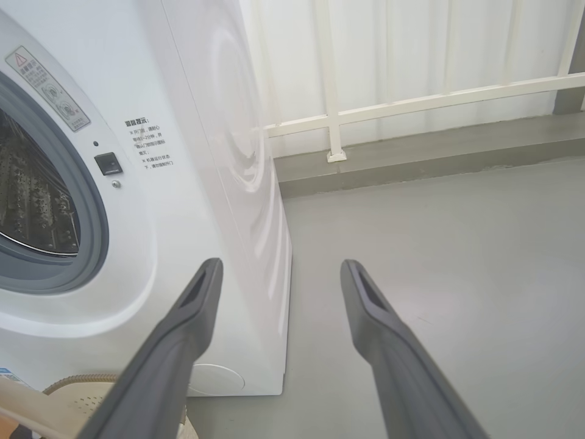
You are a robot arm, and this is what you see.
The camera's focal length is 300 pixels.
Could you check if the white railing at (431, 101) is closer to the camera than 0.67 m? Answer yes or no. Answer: No.
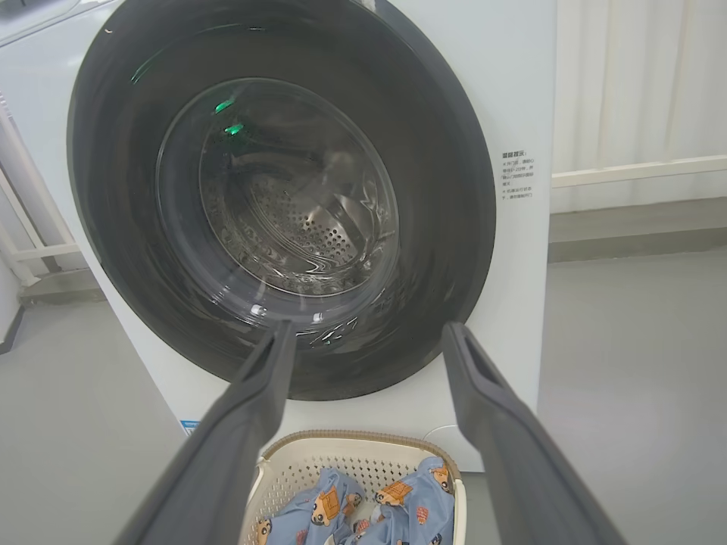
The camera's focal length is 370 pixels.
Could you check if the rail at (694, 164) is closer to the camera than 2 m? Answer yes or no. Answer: Yes.
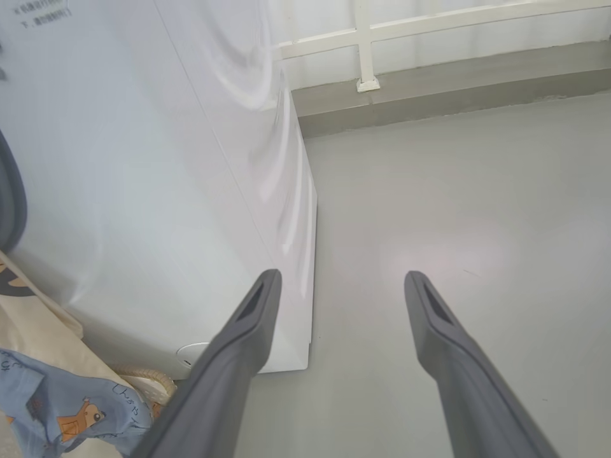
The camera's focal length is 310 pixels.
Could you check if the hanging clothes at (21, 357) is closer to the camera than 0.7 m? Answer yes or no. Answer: Yes.
